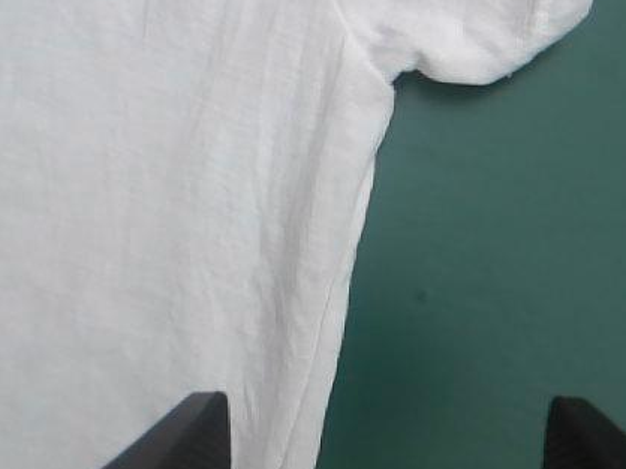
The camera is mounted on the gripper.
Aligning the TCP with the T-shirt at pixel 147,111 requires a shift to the left.
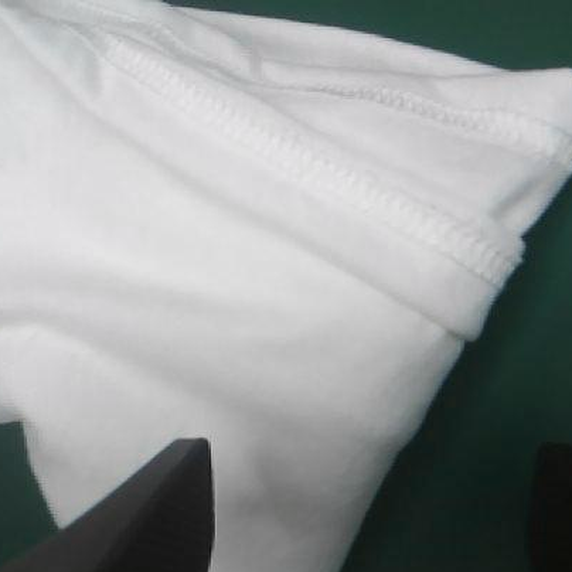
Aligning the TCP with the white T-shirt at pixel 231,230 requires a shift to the left.
